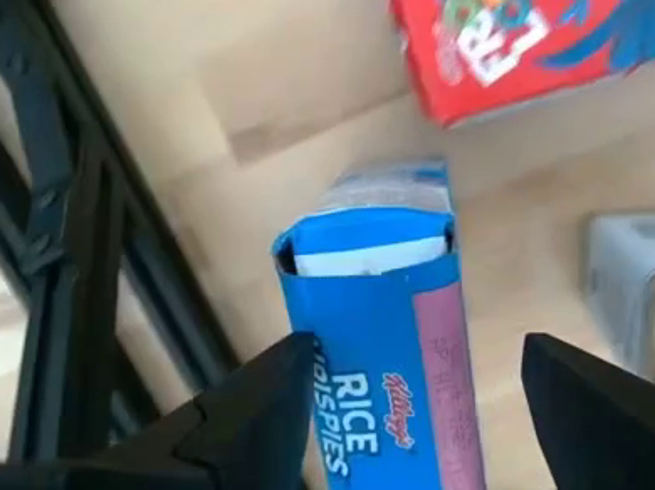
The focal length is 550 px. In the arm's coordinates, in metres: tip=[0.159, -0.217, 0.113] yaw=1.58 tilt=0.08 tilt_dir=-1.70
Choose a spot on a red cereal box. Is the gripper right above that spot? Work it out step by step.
Red cereal box: at (523, 27)
Where the gripper would land: (422, 358)
Offset right in the image ~ 0.030 m
Offset up in the image ~ 0.069 m
Image right, in the arm's axes = (cos(yaw), sin(yaw)) = (cos(1.58), sin(1.58)) = (-0.009, 1.000)
Image up, in the arm's axes = (-sin(yaw), cos(yaw)) = (-1.000, -0.009)
Move = offset right * image right + offset up * image up = 0.030 * (-0.009, 1.000) + 0.069 * (-1.000, -0.009) = (-0.069, 0.029) m
Target = tip + move = (0.159, -0.217) + (-0.069, 0.029) = (0.090, -0.188) m
Length of the move = sqrt((-0.069)**2 + 0.029**2) = 0.075 m
Lined up (within 0.02 m)? 0.075 >= 0.02, so no
